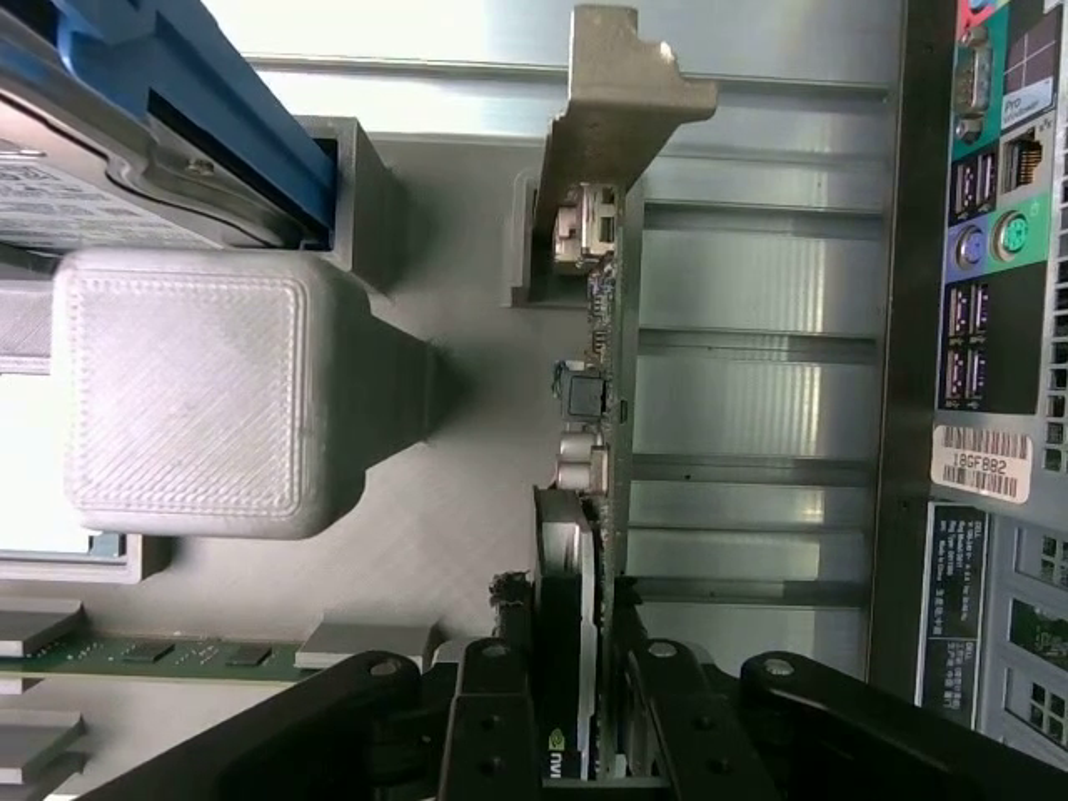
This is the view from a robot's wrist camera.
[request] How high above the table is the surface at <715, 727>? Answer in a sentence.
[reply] Its height is 12.5 centimetres.
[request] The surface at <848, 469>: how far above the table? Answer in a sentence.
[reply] It's 0.0 centimetres up.
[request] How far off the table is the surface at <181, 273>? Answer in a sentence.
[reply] Its height is 14.1 centimetres.
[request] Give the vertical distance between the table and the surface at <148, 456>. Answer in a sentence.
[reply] It's 14.1 centimetres up.
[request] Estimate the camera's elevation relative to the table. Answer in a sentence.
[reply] It's 20.4 centimetres up.
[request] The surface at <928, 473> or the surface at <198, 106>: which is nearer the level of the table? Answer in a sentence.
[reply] It's the surface at <928, 473>.
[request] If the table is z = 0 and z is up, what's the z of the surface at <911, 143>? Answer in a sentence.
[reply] It's 1.8 centimetres up.
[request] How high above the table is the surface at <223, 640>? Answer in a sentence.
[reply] It's 0.0 centimetres up.
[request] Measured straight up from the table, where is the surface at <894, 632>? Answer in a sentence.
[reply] Its height is 1.7 centimetres.
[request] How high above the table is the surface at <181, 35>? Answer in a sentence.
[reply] It's 11.1 centimetres up.
